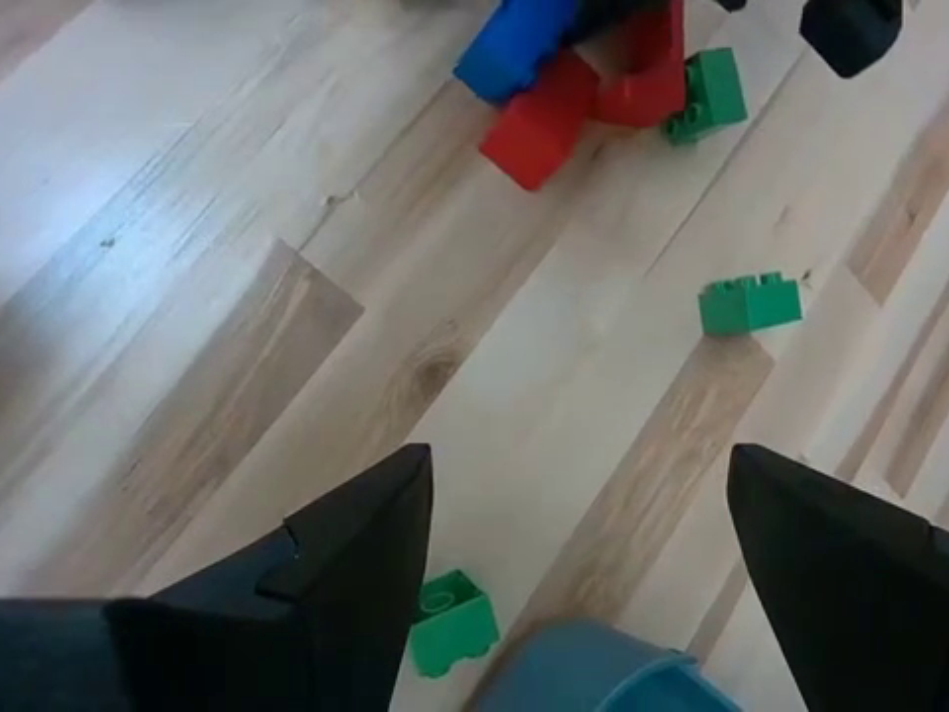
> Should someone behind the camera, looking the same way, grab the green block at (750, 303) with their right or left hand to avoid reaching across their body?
Right
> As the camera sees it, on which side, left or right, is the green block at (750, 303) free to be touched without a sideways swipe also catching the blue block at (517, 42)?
Right
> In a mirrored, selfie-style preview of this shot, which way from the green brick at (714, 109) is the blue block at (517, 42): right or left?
Right
